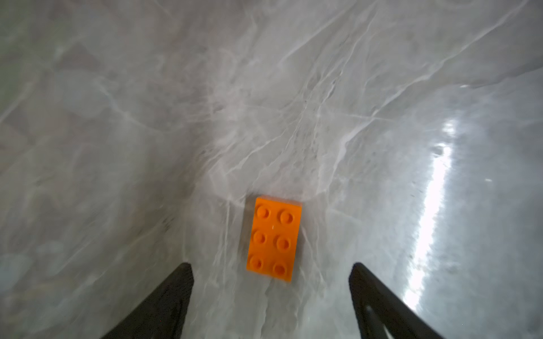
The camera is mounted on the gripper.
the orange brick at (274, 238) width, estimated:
3 cm
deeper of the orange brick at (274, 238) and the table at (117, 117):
The table
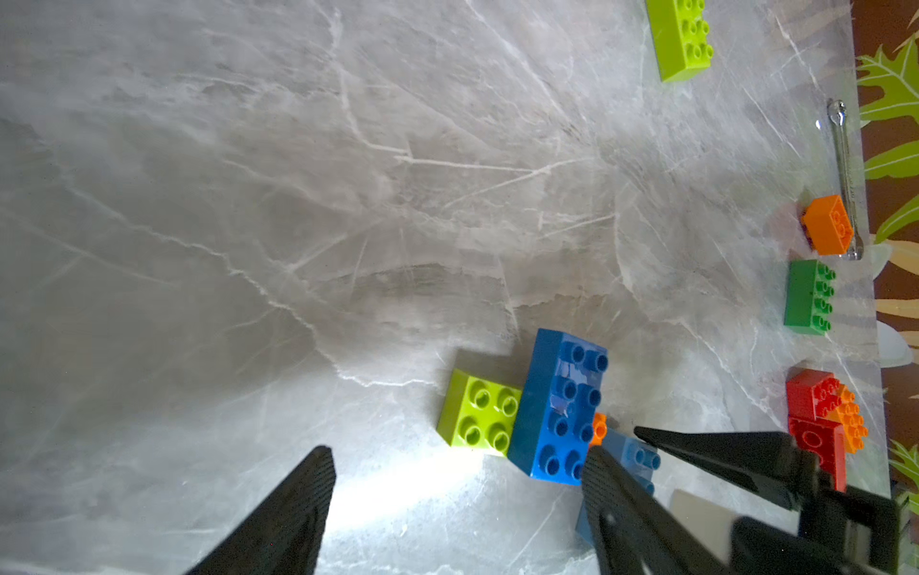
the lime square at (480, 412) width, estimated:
4 cm
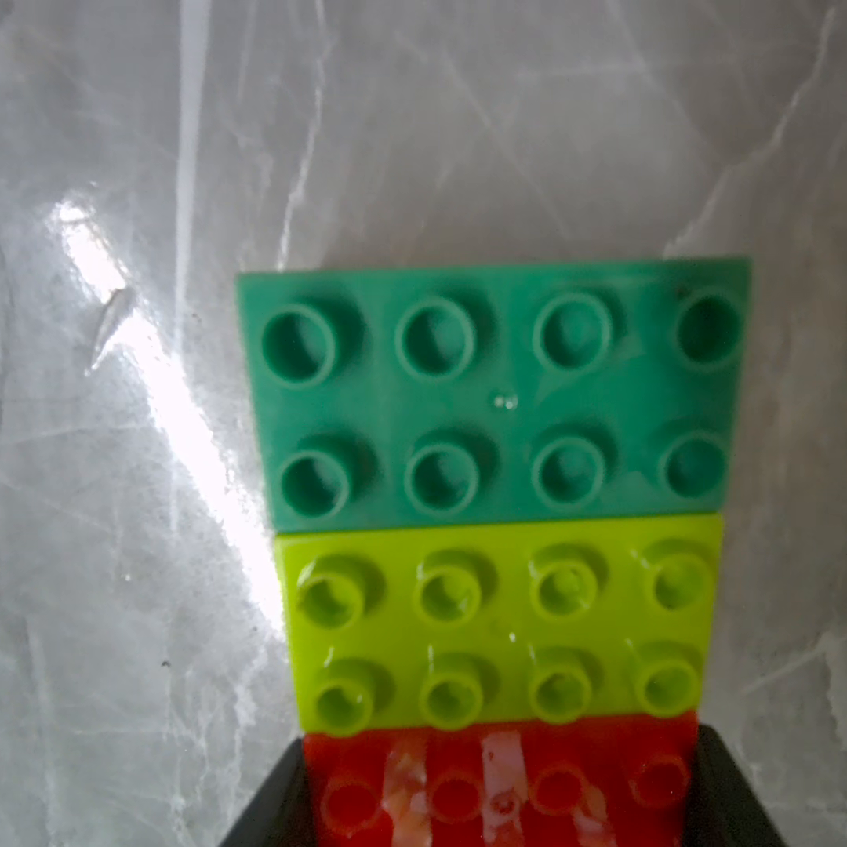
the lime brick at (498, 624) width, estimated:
3 cm
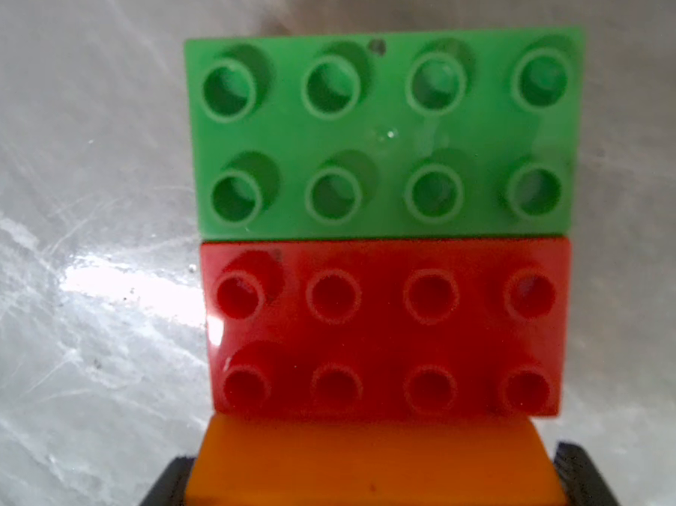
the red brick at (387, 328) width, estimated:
3 cm
